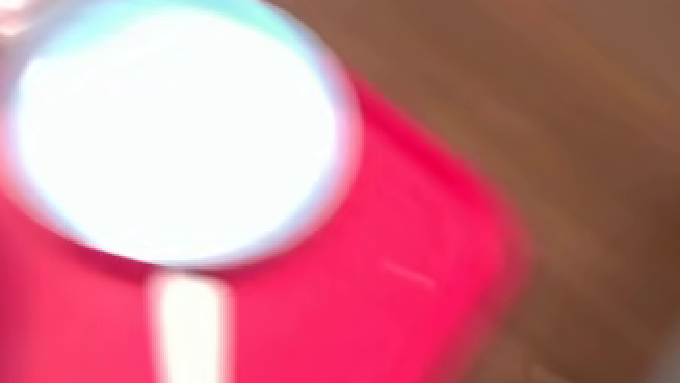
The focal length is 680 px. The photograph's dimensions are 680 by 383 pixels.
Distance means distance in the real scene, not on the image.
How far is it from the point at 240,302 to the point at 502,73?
0.797 feet

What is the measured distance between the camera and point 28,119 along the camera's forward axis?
1.192ft

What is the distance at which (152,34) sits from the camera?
40.8 centimetres

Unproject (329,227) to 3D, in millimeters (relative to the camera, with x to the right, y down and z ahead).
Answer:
(-6, 21, 388)

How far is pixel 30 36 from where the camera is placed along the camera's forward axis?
1.267 feet

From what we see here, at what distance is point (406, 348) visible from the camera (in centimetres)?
37.1

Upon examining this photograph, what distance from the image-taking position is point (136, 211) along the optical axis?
1.173 ft

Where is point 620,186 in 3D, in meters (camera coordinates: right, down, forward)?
(0.186, -0.003, 0.456)

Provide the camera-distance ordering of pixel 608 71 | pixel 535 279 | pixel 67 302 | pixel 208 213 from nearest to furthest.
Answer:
pixel 67 302
pixel 208 213
pixel 535 279
pixel 608 71

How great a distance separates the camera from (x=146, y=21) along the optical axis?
0.410m

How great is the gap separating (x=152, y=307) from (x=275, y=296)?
65 millimetres

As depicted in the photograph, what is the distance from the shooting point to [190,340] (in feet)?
1.124

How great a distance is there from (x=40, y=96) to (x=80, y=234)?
8.6 cm

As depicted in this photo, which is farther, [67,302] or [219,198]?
[219,198]

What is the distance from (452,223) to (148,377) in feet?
0.638

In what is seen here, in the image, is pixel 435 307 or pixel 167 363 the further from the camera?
pixel 435 307

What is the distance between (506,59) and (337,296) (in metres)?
0.216

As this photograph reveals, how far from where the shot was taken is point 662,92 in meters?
0.495

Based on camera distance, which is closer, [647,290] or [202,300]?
[202,300]

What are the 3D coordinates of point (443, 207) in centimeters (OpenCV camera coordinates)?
(6.2, 1.0, 41.2)

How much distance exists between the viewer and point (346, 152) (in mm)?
410

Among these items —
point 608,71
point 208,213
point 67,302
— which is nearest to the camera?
point 67,302

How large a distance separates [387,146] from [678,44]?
8.47 inches
